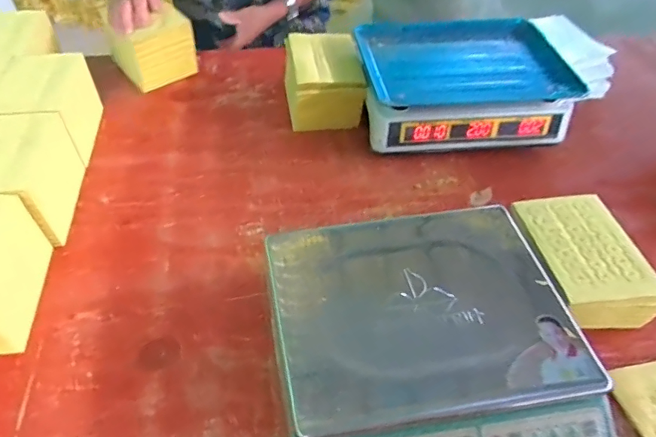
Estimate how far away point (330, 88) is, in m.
0.780
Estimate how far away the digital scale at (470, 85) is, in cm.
82.1
